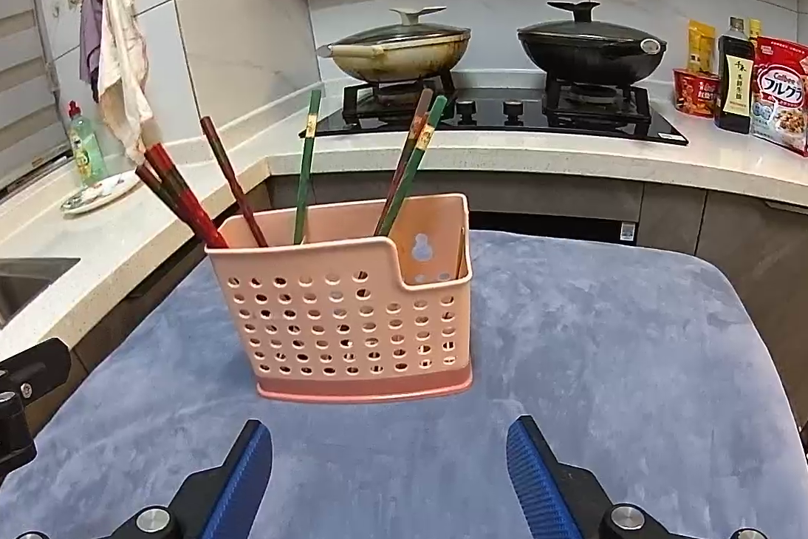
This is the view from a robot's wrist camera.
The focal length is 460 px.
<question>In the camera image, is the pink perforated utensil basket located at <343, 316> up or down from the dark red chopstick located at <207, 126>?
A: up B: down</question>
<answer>B</answer>
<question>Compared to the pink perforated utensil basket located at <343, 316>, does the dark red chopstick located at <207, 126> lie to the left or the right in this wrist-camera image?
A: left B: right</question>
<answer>A</answer>
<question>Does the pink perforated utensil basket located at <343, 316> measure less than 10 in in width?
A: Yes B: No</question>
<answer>A</answer>
